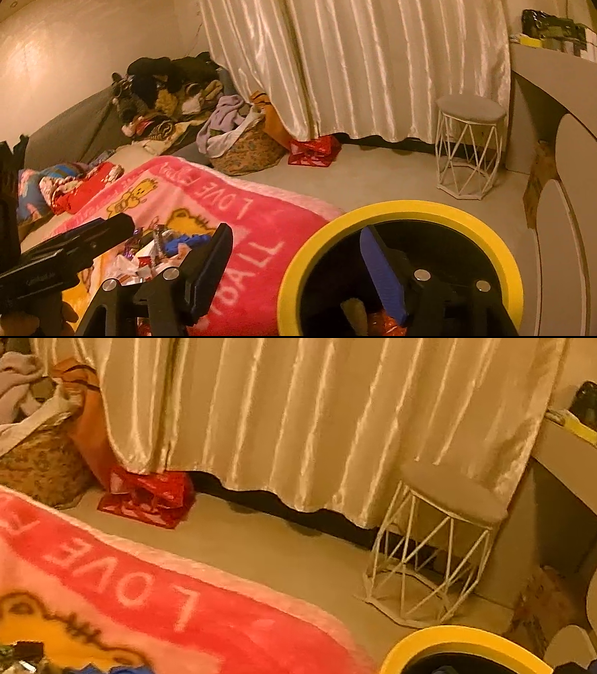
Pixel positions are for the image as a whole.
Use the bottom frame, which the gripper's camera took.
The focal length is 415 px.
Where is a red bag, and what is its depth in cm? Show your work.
Location: (148, 494)
Opposite edges: (141, 521), (154, 472)
Apparent size = √((154 − 141)² + (521 − 472)²) = 51 px
True size ≈ 18.8 cm
Distance from the camera = focal length × true size ÷ apparent size = 415 × 18.8 ÷ 51 = 153.0 cm
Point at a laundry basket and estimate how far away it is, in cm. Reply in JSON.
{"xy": [31, 454], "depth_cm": 119.1}
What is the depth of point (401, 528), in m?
1.309
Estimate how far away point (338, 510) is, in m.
1.466
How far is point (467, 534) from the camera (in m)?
1.112
